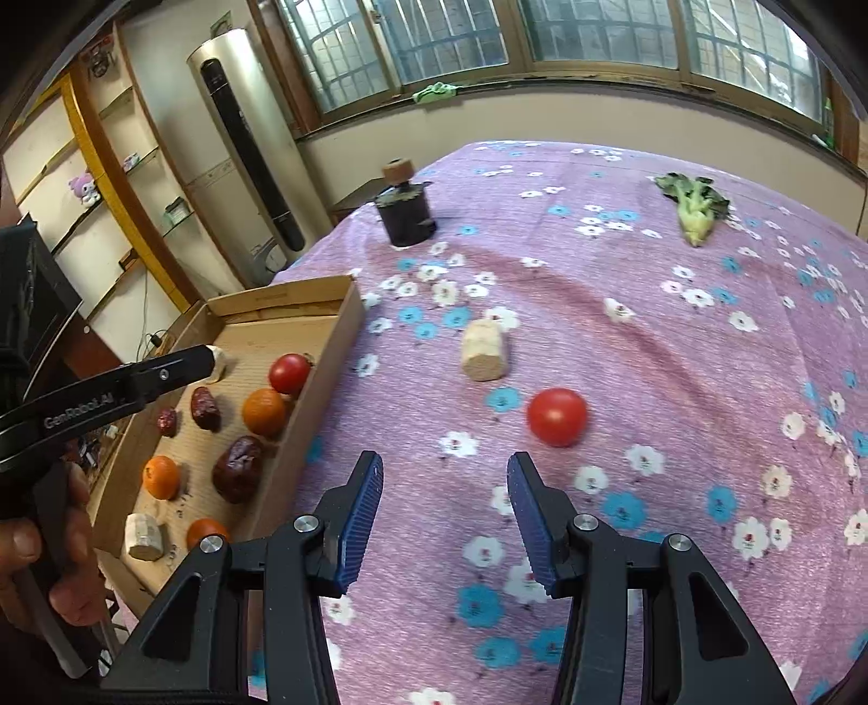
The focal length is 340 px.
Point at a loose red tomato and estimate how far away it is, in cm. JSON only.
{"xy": [557, 416], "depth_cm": 15.5}
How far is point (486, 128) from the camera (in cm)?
105.6
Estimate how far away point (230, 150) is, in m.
1.23
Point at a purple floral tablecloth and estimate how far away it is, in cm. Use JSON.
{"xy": [677, 380], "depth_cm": 16.1}
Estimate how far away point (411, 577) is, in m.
0.14
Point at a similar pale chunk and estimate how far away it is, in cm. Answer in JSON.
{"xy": [484, 356], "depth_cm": 18.8}
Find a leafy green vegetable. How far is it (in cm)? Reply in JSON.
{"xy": [694, 209], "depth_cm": 24.0}
